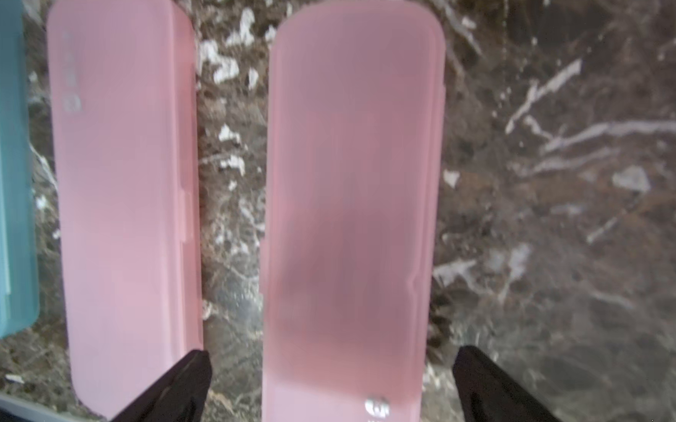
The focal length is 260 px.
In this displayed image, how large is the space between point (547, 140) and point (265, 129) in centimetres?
13.2

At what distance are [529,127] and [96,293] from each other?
0.752 ft

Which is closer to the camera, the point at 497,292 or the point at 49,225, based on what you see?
the point at 497,292

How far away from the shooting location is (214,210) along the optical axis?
139mm

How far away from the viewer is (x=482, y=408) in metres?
0.08

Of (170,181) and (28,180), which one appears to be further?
(28,180)

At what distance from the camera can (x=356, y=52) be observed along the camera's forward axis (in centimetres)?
11.1

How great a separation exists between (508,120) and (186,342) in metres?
0.19

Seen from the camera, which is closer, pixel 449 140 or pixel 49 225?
pixel 449 140

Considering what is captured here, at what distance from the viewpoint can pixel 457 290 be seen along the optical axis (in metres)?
0.13

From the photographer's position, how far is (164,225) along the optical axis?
124 mm

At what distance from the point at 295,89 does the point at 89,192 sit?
11.9 centimetres

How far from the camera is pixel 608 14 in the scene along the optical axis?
11.4cm

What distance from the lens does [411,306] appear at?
4.39 inches

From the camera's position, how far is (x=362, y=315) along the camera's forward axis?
0.373ft

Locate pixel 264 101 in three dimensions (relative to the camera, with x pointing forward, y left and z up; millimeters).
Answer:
(134, 39, 53)

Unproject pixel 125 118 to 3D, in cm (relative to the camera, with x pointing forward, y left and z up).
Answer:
(12.4, 10.5, 4.3)

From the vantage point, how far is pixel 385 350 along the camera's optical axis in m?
0.11

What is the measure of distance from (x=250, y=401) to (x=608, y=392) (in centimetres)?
17.7

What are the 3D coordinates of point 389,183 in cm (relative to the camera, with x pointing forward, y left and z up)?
(11.0, -2.2, 1.1)
